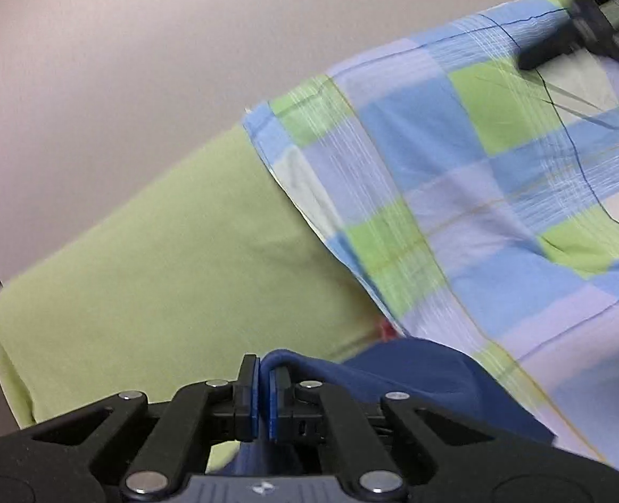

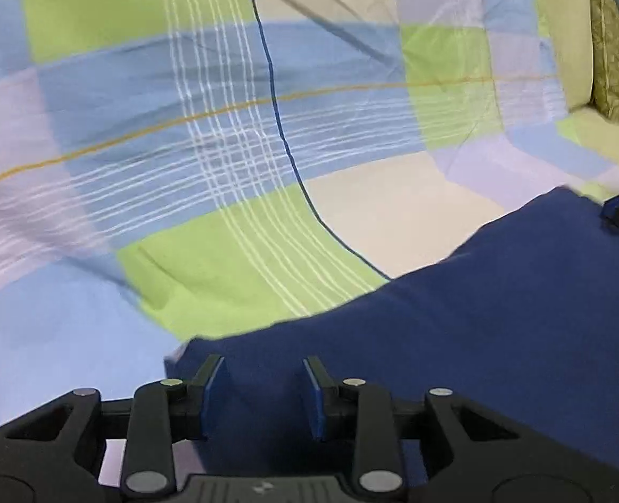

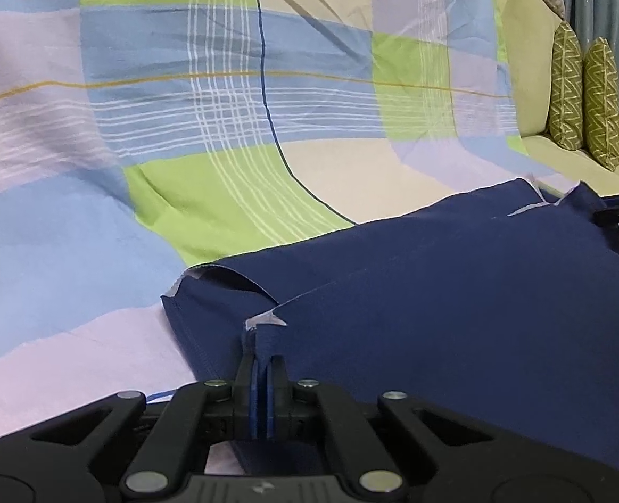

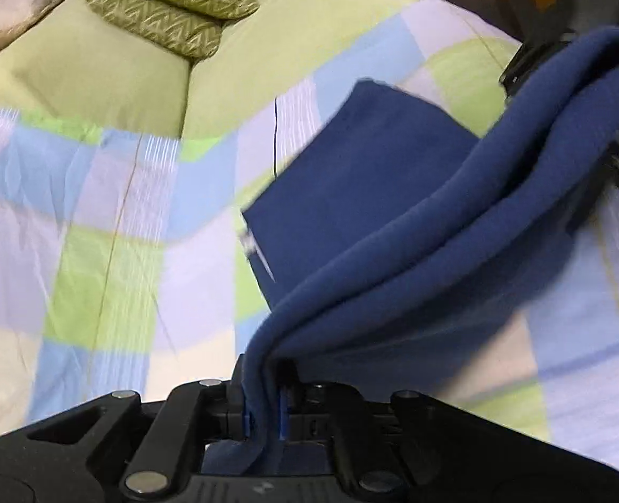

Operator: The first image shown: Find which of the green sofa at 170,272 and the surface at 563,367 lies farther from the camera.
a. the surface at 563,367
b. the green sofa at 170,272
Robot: b. the green sofa at 170,272
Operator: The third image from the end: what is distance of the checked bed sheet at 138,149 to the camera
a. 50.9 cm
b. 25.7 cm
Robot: b. 25.7 cm
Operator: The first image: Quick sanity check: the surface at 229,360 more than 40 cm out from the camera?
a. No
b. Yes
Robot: b. Yes
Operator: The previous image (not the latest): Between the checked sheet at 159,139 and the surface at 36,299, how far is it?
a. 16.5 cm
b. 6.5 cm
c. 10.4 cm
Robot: a. 16.5 cm
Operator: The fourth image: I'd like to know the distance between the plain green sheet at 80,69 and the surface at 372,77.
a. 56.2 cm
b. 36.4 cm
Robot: a. 56.2 cm
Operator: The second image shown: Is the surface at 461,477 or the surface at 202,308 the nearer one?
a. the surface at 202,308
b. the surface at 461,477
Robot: b. the surface at 461,477
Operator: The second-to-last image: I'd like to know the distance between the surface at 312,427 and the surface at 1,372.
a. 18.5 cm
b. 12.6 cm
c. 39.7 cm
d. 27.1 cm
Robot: a. 18.5 cm
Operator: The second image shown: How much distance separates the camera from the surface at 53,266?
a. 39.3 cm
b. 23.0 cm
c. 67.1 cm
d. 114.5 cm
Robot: b. 23.0 cm
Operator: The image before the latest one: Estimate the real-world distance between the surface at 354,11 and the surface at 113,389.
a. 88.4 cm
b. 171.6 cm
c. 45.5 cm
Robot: c. 45.5 cm
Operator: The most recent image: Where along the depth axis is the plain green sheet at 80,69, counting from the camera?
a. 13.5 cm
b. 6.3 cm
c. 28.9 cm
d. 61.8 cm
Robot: d. 61.8 cm
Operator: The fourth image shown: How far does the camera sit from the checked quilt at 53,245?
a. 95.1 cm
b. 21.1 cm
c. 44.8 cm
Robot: c. 44.8 cm
